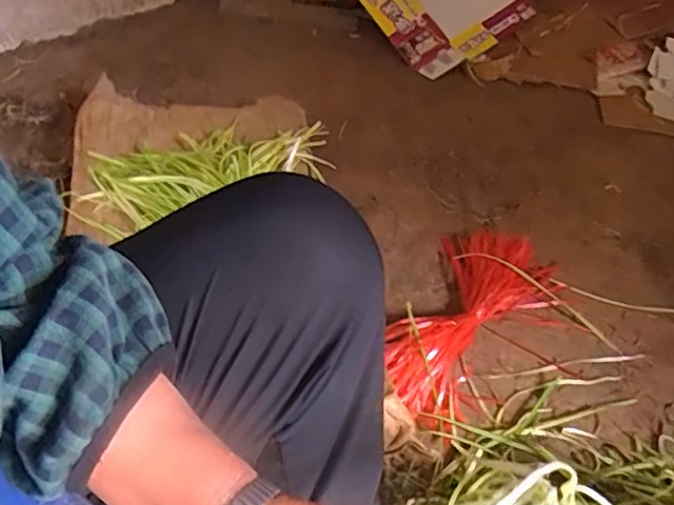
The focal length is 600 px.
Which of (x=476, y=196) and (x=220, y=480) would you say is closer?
(x=220, y=480)

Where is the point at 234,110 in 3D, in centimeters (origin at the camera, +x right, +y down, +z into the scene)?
(-17.9, -24.8, 105.5)

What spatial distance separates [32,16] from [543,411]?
4.670ft

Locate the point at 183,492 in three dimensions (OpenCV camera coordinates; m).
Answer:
(-0.075, 0.117, 0.296)

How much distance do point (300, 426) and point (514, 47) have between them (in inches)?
54.49

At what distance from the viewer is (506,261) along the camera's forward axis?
3.159 feet

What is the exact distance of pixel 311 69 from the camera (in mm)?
1491

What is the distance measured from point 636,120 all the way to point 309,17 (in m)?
0.916

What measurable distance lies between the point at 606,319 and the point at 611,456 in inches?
10.14

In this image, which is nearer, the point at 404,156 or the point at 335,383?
the point at 335,383

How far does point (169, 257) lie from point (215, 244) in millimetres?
27

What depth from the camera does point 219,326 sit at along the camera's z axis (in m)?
0.342

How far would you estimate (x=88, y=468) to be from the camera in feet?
0.978

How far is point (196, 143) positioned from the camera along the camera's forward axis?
993 mm

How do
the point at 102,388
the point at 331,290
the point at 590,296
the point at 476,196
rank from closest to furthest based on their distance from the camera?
the point at 102,388, the point at 331,290, the point at 590,296, the point at 476,196

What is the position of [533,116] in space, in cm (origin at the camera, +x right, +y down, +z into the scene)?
(48.5, -33.7, 146.1)

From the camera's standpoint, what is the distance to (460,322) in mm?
847

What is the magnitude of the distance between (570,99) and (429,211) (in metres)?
0.657

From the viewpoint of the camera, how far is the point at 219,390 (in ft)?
1.122

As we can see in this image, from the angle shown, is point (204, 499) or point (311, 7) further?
point (311, 7)

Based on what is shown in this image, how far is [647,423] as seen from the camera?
2.630 ft

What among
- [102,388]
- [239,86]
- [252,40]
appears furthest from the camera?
[252,40]

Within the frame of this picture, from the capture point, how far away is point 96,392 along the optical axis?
0.284 meters
